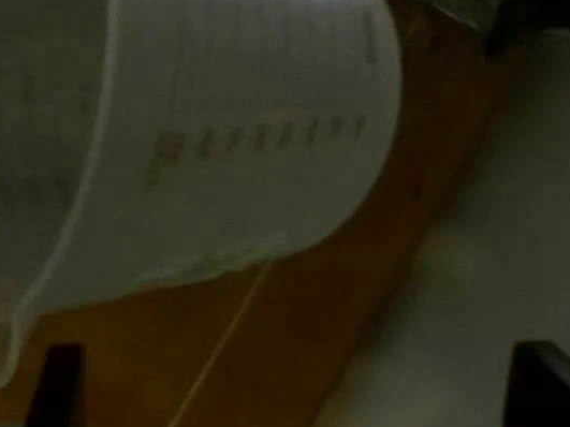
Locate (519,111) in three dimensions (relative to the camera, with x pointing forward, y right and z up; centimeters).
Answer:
(46.6, 12.6, 5.5)

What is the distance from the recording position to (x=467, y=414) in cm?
42.3

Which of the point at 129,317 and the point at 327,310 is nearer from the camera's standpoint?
the point at 129,317

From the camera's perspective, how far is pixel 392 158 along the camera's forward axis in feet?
1.35

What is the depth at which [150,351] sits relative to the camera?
339mm

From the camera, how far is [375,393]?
0.43m

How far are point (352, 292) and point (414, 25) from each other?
13.4 centimetres

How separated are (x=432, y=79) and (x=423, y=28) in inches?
1.08

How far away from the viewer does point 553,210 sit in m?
0.45

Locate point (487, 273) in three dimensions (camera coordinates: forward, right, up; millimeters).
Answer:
(443, 106, -33)

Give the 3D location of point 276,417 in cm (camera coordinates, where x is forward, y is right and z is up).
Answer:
(40.1, -0.5, -10.5)

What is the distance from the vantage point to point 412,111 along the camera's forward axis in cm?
41.4

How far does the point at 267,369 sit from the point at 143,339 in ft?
0.26

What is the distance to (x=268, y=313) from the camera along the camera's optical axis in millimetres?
381

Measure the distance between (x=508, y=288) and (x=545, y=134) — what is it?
8.7 centimetres

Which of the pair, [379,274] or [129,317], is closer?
[129,317]

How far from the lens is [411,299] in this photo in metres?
0.44

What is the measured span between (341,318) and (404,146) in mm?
93

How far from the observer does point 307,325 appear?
0.40 m

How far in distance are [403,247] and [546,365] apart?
0.925ft
